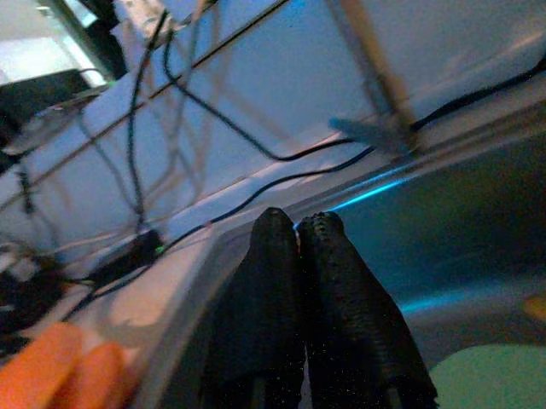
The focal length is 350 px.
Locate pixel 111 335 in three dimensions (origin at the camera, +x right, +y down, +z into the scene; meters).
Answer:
(-0.194, 0.161, 0.413)

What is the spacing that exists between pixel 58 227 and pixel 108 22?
1.196 feet

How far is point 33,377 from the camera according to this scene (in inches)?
12.88

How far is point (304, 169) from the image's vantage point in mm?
438

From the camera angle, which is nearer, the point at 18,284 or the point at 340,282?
the point at 340,282

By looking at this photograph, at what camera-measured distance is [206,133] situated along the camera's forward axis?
17.49 inches

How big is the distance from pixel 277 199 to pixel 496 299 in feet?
0.869

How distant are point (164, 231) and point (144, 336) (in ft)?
0.712

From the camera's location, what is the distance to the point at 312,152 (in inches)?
16.43

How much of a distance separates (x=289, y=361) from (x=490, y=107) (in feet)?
1.201

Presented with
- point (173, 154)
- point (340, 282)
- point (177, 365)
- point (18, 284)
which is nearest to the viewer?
point (340, 282)

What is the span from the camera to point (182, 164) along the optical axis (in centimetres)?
48.2

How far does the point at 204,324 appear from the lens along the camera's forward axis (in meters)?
0.343

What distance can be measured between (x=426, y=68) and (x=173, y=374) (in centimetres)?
38.5

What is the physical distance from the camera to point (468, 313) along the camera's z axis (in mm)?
358

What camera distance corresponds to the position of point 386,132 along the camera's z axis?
31.5 centimetres

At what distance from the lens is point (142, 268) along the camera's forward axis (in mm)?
532

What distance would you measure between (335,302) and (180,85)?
396 mm

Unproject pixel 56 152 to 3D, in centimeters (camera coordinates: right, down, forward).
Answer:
(-32.0, -7.6, 50.8)

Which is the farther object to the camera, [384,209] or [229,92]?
[229,92]

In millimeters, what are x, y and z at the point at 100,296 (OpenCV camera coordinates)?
(-269, 148, 536)

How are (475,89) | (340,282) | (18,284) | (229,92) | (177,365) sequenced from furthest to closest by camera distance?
1. (18,284)
2. (229,92)
3. (475,89)
4. (177,365)
5. (340,282)

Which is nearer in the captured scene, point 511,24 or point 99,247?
point 511,24
